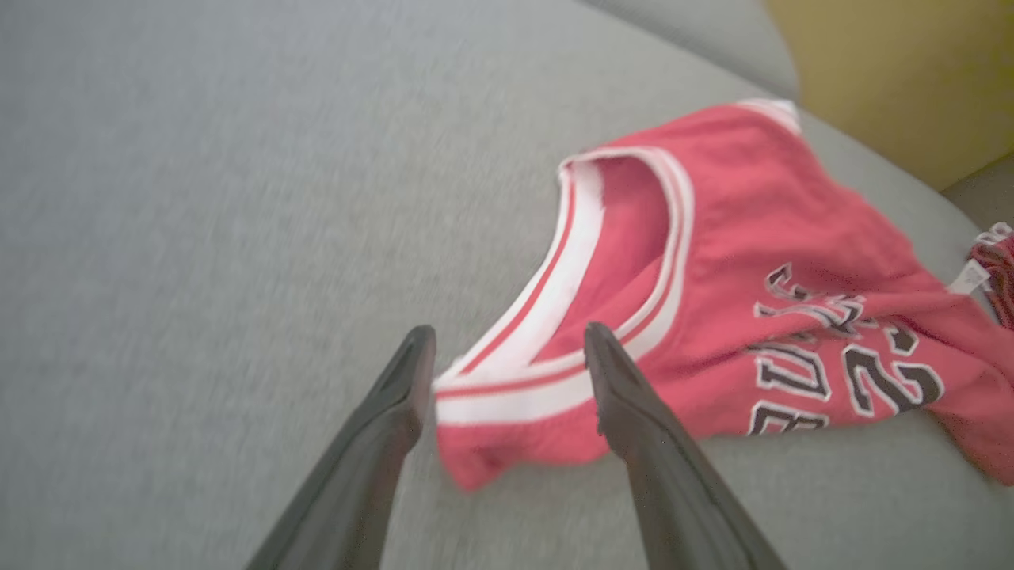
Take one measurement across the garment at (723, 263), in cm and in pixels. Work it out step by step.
Physical size ≈ 16.9 cm
Edge pixels: (722, 106), (725, 433)
Size in the image = √((725 - 722)² + (433 - 106)²) = 327 px
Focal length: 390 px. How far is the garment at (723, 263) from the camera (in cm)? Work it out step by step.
Distance = focal length · physical size / size in the image = 390 · 16.9 / 327 = 20.2 cm
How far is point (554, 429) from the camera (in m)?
0.14
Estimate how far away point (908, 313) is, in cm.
23.4
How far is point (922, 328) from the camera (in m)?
0.24
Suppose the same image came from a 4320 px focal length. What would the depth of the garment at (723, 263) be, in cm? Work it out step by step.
Distance = focal length · physical size / size in the image = 4320 · 16.9 / 327 = 223.3 cm
